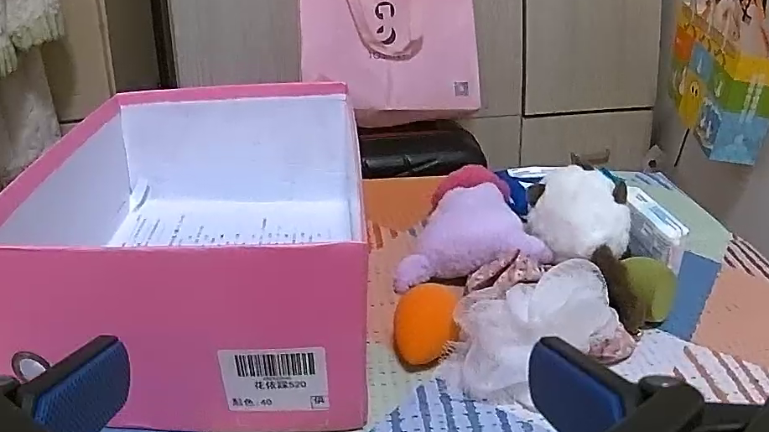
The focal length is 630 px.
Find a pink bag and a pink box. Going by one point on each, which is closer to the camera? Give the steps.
Pink bag: pixel (397, 35), depth ≈ 108.8 cm
Pink box: pixel (196, 225), depth ≈ 52.7 cm
Comparison: 52.7 < 108.8
Answer: pink box
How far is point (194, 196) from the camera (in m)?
0.568
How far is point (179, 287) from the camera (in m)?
0.273
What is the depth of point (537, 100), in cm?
127.6
